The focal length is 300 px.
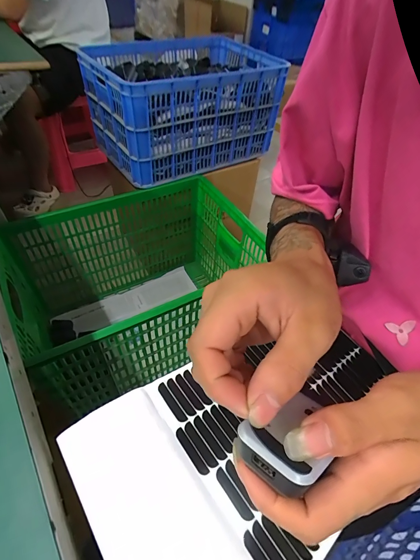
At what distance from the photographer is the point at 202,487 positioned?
8.44 inches

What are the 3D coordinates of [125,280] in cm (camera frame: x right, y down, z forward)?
(-32.7, 0.1, 117.7)

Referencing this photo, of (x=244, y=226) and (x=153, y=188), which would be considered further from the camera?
(x=153, y=188)

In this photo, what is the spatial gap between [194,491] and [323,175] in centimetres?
30.4

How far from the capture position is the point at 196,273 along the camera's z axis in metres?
1.25

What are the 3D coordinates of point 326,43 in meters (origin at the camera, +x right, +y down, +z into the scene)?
(0.092, -0.188, 0.241)

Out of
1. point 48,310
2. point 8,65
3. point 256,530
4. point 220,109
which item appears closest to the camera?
point 256,530

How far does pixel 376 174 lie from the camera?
26.2 centimetres

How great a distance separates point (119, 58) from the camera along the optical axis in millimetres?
936

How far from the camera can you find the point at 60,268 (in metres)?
1.00

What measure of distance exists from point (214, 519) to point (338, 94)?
13.33 inches

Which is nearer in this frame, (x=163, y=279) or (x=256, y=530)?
(x=256, y=530)

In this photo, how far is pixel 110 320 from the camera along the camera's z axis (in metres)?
1.10

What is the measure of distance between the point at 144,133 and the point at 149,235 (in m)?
0.35

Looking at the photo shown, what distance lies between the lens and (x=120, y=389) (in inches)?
32.77

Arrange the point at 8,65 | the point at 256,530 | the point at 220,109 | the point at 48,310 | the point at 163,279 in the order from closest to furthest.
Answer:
the point at 256,530 → the point at 8,65 → the point at 220,109 → the point at 48,310 → the point at 163,279

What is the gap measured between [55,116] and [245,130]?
87.1 cm

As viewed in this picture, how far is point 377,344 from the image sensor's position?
0.995 ft

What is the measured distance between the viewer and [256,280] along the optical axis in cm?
16.1

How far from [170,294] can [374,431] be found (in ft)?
3.49

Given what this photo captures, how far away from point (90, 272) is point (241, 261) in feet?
1.75

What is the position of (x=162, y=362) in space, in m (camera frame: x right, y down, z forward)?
(-0.136, 0.234, 0.861)
